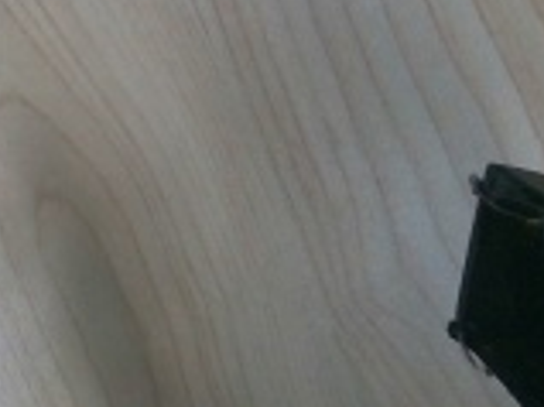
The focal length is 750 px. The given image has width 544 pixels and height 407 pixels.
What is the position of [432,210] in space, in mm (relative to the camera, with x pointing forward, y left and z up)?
(169, -33, -1)

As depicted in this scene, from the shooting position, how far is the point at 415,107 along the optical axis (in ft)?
0.549

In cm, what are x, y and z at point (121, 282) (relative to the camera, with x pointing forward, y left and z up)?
(15.2, 3.1, -1.6)

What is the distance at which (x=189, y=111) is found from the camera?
0.154 meters

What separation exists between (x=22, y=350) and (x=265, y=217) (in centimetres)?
5.7

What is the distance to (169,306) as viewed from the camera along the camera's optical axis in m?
0.155

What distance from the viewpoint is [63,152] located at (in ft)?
0.484

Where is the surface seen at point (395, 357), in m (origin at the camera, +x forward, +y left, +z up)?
(0.168, -0.025, -0.032)

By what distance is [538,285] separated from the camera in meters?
0.093

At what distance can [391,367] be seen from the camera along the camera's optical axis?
6.60 inches

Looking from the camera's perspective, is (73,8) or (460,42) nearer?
(73,8)

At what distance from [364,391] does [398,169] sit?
0.155 feet

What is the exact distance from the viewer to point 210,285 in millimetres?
157

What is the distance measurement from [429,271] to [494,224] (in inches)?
2.78

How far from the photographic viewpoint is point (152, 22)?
0.151 m

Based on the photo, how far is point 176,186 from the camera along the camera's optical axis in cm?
15.4

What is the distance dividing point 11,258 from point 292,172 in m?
0.061

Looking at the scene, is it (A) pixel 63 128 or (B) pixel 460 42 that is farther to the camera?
(B) pixel 460 42

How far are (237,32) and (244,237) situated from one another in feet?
0.141
